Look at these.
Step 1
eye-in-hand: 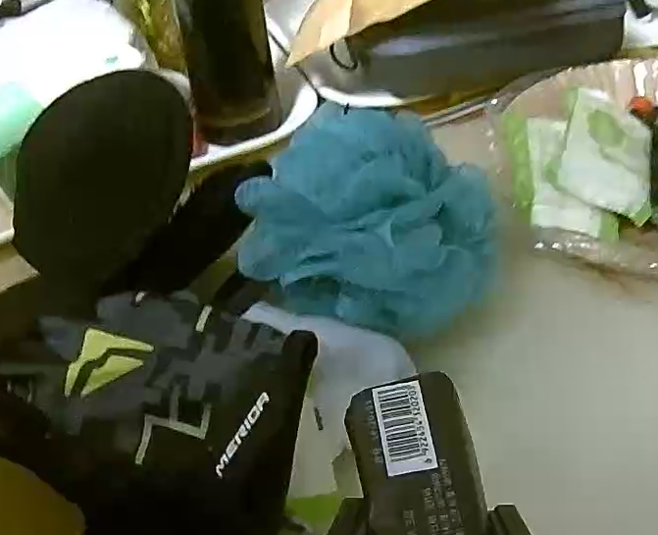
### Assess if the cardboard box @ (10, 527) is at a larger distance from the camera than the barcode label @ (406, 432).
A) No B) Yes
B

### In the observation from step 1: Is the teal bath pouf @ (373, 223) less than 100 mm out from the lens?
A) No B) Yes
A

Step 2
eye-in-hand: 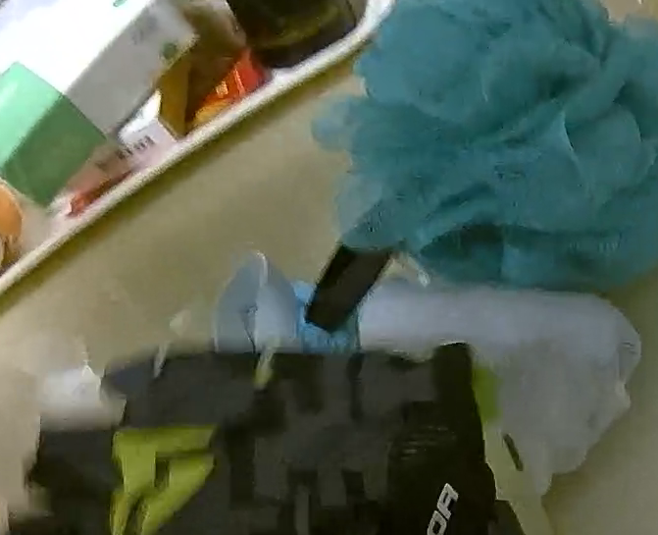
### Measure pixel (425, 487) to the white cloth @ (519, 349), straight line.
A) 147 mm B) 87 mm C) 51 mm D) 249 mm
B

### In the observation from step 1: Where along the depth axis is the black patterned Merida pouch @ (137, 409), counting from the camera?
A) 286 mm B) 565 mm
A

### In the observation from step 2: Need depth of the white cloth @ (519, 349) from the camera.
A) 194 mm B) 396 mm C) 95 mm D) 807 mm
A

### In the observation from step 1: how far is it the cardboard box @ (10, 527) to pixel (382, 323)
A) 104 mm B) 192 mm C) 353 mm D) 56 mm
B

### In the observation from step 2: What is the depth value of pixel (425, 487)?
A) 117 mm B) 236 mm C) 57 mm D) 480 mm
A

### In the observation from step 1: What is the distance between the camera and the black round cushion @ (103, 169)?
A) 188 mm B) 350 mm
B

